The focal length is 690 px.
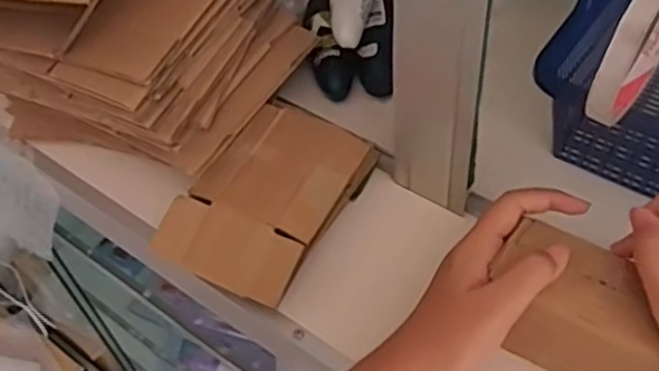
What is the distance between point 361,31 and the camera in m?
0.567

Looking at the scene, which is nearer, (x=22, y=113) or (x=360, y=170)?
(x=360, y=170)

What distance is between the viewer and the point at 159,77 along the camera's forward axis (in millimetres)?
475

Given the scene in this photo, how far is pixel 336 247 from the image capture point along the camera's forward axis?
1.647ft

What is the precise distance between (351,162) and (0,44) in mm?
269

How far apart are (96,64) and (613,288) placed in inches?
14.56

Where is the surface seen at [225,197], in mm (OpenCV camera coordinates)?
(-73, 8, 482)

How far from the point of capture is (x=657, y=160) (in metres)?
0.523

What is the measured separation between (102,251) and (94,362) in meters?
0.464

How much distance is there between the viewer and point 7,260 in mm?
1401

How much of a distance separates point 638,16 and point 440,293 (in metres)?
0.175

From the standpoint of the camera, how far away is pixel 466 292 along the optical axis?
376mm

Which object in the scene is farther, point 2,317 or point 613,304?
point 2,317

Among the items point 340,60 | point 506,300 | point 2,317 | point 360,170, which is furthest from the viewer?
point 2,317

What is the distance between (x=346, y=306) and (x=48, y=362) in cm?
109.2

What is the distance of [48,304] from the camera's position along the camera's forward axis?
1477mm

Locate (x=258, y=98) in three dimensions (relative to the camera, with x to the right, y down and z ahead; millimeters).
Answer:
(-54, -66, 531)

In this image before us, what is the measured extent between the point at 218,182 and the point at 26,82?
0.174 m

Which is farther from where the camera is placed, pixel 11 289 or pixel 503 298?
pixel 11 289

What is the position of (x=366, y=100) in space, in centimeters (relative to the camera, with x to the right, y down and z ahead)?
(3.2, -7.2, 58.6)

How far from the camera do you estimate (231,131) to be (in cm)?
51.6

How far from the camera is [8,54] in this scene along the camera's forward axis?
51.1cm

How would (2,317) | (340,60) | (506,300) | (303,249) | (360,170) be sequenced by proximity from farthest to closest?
(2,317) > (340,60) > (360,170) > (303,249) > (506,300)
